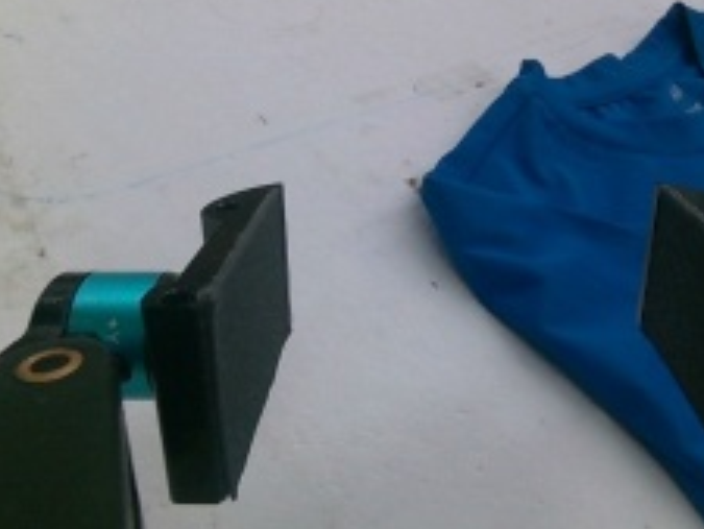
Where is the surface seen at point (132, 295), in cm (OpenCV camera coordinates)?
(-2.6, 0.4, 8.3)

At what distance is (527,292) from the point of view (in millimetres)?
188

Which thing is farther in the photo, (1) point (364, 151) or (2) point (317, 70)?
(2) point (317, 70)

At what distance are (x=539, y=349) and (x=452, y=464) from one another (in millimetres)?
45

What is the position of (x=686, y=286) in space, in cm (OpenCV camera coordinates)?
(4.7, 0.3, 9.3)

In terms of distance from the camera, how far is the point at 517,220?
0.659 ft

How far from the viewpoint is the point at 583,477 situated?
0.532 feet

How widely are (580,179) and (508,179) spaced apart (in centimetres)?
2.9

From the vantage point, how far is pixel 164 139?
0.22m

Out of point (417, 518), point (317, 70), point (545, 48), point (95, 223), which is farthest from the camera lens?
point (545, 48)

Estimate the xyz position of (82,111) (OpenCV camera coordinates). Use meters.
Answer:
(-0.088, -0.051, 0.228)

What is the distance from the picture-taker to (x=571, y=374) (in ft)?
0.59

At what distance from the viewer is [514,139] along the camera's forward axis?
243 mm

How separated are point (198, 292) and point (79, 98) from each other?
0.18m

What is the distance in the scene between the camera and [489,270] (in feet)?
0.63

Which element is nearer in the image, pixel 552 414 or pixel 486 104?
pixel 552 414

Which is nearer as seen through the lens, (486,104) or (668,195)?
(668,195)

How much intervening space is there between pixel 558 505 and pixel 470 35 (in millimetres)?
219

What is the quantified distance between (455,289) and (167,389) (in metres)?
0.13

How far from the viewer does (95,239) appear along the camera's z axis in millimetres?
191

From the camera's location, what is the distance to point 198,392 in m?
0.08

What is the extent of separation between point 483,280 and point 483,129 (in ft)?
0.24

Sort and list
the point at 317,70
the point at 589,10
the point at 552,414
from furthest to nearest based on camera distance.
the point at 589,10 > the point at 317,70 > the point at 552,414
